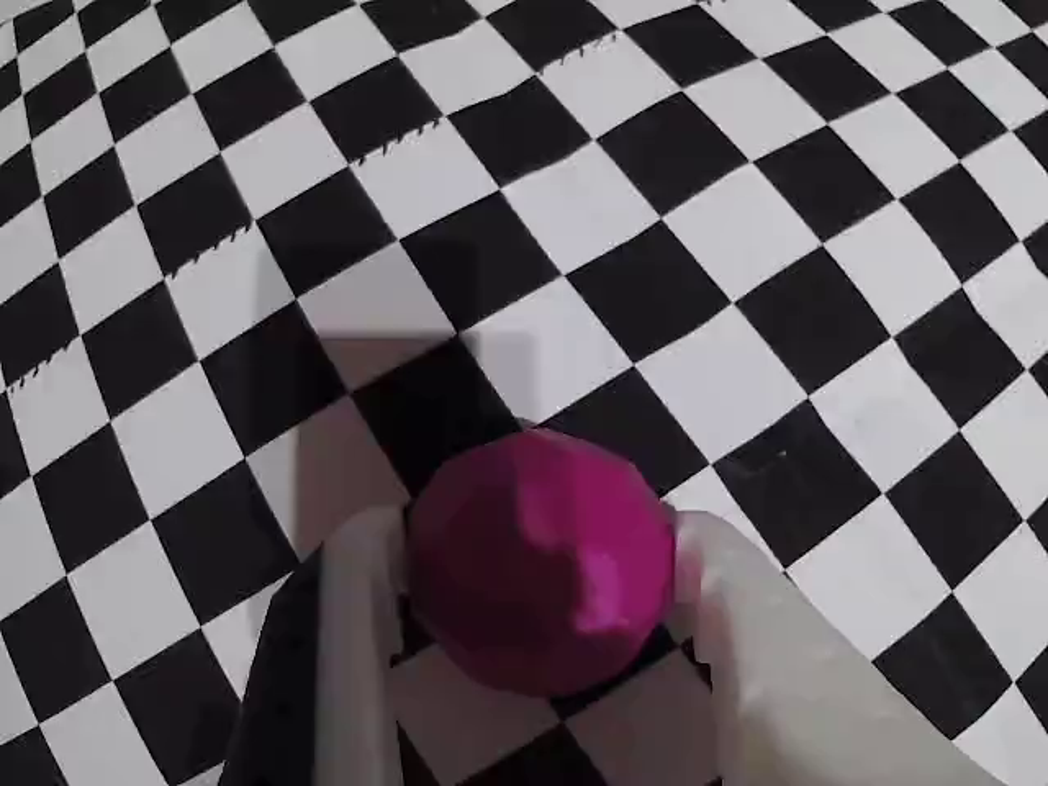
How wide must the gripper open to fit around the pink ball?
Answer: 3.5 cm
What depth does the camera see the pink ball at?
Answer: 10.9 cm
